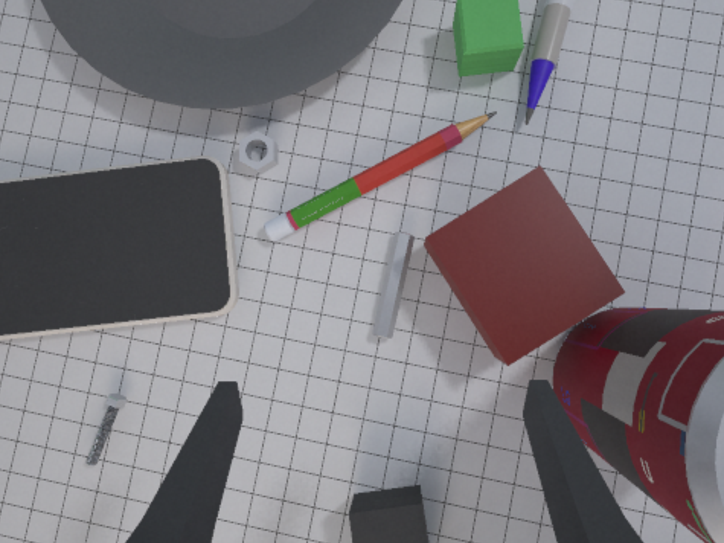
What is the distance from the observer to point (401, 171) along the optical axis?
241mm

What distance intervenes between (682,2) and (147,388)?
1.010 ft

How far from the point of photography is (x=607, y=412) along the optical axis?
167mm

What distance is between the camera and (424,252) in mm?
244

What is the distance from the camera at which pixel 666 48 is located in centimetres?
23.9

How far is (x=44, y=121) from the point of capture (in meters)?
0.264

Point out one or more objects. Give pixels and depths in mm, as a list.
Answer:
- bolt (105,426): 247 mm
- nut (249,147): 249 mm
- block (522,267): 208 mm
- pencil (372,177): 239 mm

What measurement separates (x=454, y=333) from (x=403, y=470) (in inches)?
2.60

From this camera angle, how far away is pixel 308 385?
0.246 m

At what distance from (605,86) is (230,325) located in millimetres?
207

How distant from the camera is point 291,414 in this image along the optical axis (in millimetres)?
246

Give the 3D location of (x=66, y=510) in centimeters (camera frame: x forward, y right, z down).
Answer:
(25.3, -13.6, 11.0)

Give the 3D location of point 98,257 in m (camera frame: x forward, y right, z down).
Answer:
(0.249, -0.121, -0.007)

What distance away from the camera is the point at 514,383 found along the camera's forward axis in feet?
0.780

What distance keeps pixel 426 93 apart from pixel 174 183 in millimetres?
125
